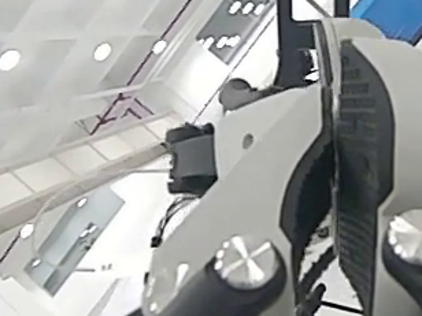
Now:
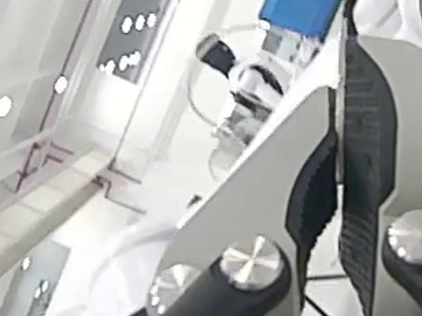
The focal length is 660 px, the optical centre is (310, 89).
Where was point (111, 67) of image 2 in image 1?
[209, 43]
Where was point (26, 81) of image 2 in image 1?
[129, 34]
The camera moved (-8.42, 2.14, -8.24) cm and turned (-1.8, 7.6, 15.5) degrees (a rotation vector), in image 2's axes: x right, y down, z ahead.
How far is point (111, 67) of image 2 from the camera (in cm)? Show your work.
In image 1: (209, 43)
Lens distortion: small
With the camera's turn undone = (209, 43) rotated by (1.8, -7.6, -15.5) degrees = (106, 62)
Disparity in x = 106 - 111 = -5 px, too small to triangulate
Depth by eye: about 650.1 cm
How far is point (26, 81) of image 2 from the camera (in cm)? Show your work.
In image 1: (129, 34)
Lens distortion: too large to triangulate
Depth by eye: about 578.9 cm
